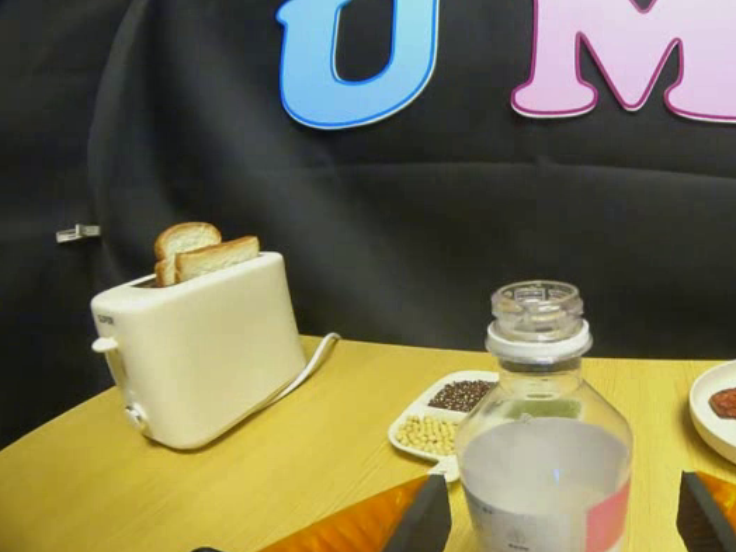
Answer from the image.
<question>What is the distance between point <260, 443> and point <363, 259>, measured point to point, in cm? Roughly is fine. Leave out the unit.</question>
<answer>37</answer>
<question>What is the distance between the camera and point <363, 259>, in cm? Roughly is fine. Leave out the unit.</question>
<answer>69</answer>
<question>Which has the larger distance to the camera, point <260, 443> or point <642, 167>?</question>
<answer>point <642, 167></answer>
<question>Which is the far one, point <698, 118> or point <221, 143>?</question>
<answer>point <221, 143></answer>
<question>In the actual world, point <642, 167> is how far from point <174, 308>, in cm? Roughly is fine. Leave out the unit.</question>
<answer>55</answer>
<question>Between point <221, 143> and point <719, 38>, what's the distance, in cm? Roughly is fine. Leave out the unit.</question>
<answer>81</answer>
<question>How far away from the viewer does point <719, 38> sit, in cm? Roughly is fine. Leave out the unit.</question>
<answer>38</answer>
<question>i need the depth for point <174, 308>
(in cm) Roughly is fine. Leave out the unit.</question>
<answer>41</answer>
